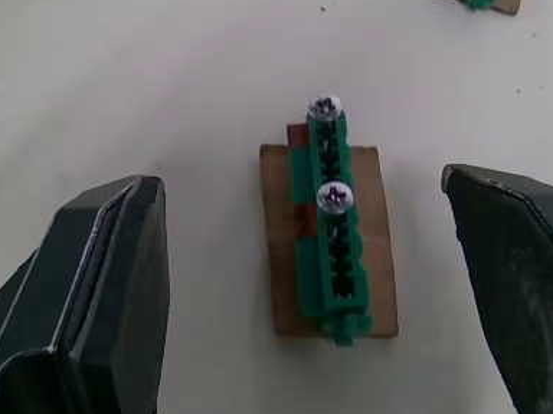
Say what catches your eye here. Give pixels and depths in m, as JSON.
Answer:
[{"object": "green screw holder", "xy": [333, 243], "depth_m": 0.104}]

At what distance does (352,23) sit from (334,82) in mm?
21

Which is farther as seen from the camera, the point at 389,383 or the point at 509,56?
the point at 509,56

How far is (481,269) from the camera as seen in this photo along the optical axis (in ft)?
0.310

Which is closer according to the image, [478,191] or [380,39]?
[478,191]

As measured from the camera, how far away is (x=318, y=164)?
0.111 metres

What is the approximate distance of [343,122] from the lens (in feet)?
0.372

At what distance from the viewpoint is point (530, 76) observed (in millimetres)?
141

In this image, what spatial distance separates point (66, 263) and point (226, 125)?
0.214 ft

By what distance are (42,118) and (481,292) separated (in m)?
0.097

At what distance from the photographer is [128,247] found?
0.071 metres

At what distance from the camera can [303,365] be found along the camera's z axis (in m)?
0.104

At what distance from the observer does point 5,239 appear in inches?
4.42

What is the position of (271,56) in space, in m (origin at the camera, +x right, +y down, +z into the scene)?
(-0.001, -0.036, 0.135)

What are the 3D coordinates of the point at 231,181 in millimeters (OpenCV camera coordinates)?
(-9, -5, 120)

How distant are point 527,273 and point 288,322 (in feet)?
0.146

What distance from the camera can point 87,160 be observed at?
0.121 m
